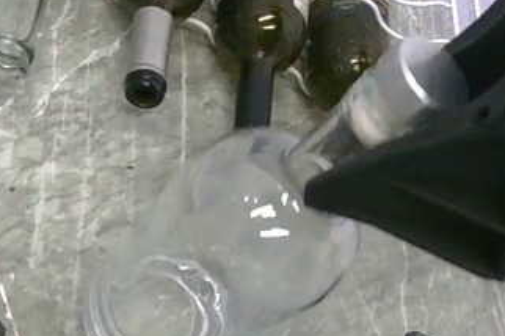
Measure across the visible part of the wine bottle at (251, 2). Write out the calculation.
Physical size ~ 6.7 cm
Endpoints: (220, 1), (307, 5)
Apparent size = sqrt((307 - 220)**2 + (5 - 1)**2) = 87 px
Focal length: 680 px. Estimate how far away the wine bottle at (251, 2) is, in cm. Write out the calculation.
Distance = focal length * physical size / apparent size = 680 * 6.7 / 87 = 52.4 cm
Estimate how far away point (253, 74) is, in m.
0.514
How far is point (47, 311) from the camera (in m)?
0.417
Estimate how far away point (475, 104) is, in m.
0.212
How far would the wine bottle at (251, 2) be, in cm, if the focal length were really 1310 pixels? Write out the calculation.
Distance = focal length * physical size / apparent size = 1310 * 6.7 / 87 = 100.9 cm
